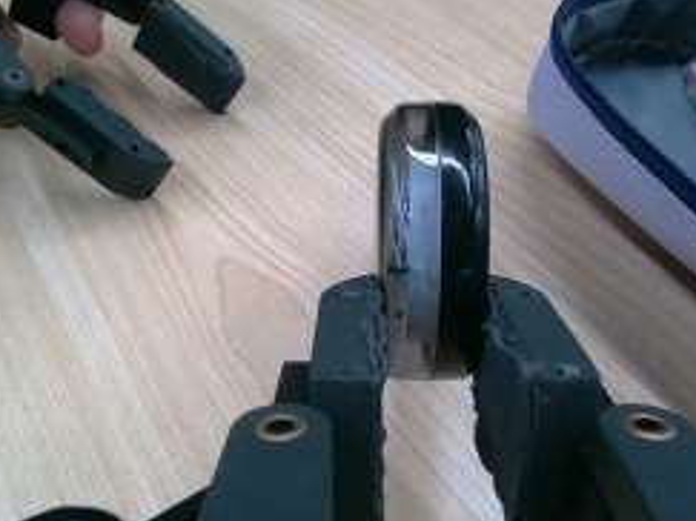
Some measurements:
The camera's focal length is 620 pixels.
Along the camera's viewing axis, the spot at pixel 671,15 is 8.4 inches out.
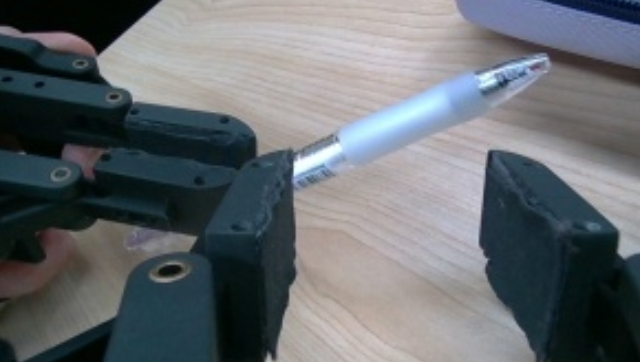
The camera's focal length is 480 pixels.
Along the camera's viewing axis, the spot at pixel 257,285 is 2.8 inches out.
